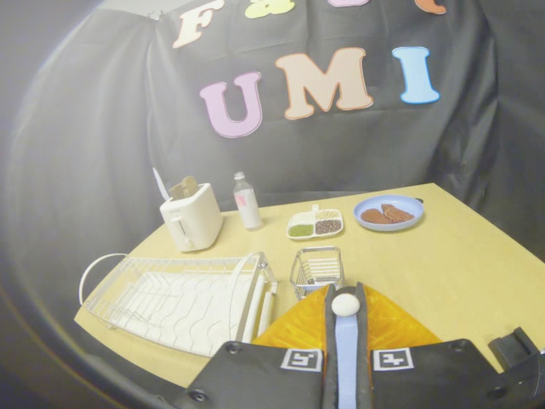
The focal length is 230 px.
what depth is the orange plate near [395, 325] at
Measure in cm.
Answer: Around 8.0 centimetres
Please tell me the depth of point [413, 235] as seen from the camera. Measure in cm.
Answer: Around 48.0 centimetres
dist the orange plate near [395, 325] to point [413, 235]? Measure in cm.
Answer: Around 49.1 centimetres
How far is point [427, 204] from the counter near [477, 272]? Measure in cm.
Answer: Around 35.7 centimetres
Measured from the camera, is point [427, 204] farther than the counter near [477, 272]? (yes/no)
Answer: Yes
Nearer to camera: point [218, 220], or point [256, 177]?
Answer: Point [218, 220]
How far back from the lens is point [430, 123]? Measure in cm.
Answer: Around 69.8 centimetres
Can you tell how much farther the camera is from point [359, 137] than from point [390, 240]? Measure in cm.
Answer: Around 31.6 centimetres
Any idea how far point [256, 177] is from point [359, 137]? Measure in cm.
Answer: Around 46.9 centimetres
